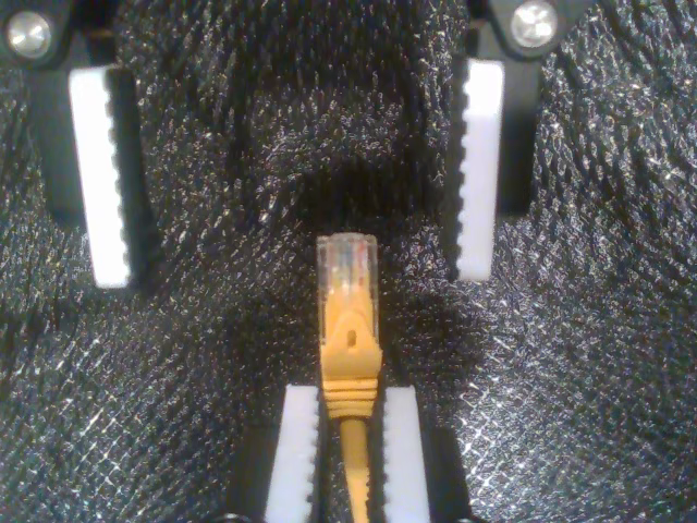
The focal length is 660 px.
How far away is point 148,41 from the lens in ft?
1.250

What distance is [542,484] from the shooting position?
0.342 metres

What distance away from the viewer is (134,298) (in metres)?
0.371

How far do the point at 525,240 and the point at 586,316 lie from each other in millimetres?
50

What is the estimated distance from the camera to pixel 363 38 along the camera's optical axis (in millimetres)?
370

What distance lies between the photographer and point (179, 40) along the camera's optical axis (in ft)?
1.245

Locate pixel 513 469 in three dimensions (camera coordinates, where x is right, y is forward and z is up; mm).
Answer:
(81, 344, -108)

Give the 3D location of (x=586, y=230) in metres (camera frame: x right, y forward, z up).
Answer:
(0.122, 0.352, 0.015)

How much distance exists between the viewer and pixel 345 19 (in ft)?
1.221

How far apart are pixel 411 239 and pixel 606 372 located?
122 millimetres

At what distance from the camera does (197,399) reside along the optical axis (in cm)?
36.2

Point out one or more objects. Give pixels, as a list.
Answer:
- clear plug (347, 263)

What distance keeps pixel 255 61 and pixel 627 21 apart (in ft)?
0.668

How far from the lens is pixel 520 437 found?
346 mm

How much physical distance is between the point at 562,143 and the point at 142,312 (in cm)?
24.7
